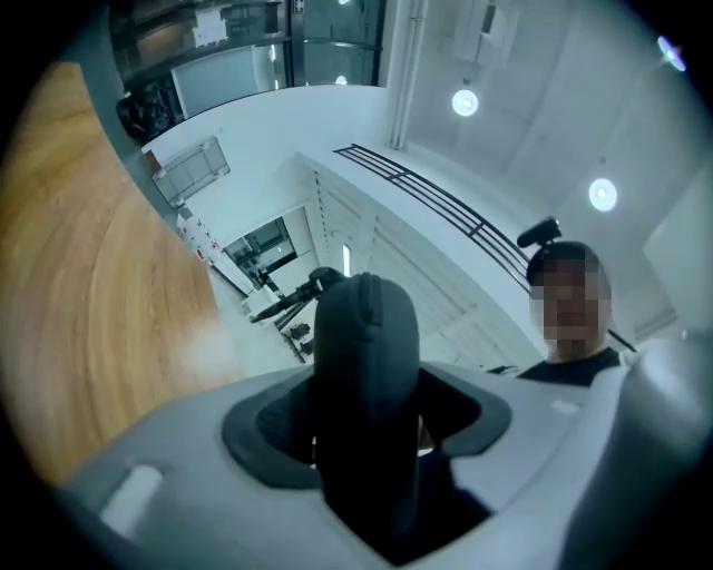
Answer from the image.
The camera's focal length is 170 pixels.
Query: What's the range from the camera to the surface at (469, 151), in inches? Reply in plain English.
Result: The distance between the lens and the surface at (469, 151) is 90.9 inches.
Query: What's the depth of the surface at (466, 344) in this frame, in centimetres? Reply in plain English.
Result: The surface at (466, 344) has a depth from the camera of 204.1 centimetres.
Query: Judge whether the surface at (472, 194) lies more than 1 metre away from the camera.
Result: Yes.
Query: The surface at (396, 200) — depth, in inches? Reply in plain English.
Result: The z-distance from the camera to the surface at (396, 200) is 71.0 inches.
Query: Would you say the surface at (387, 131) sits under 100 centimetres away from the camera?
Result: No.
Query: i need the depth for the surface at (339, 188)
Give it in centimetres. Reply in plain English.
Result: From the viewpoint of this photo, the surface at (339, 188) is 256.4 centimetres away.
